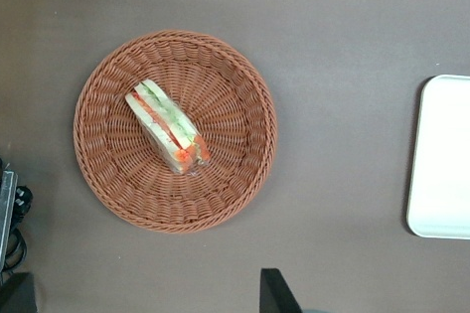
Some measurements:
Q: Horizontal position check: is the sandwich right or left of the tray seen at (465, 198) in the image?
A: Left
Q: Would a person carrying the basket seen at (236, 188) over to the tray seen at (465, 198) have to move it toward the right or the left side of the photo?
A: Right
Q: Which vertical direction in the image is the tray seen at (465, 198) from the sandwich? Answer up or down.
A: Down
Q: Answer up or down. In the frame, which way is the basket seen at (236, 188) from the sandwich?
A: Down
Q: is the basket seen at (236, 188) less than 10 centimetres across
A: Nope
